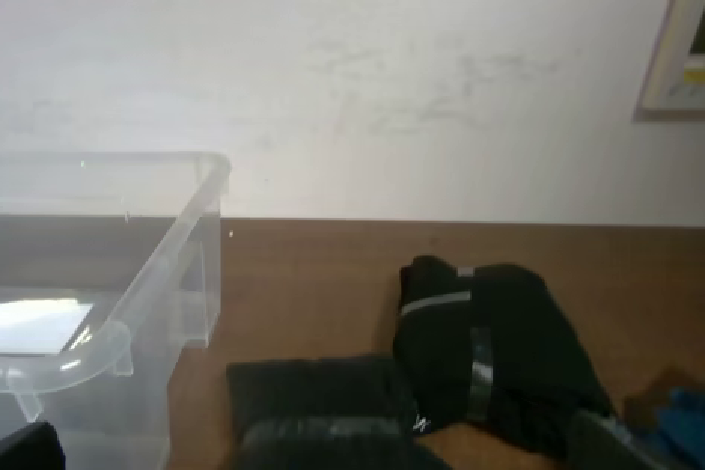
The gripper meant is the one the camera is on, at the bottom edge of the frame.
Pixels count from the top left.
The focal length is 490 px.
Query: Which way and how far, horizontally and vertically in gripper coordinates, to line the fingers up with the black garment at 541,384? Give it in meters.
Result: Right: 0.148 meters, then down: 0.114 meters
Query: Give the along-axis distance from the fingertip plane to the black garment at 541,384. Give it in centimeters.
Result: Roughly 16.7 centimeters
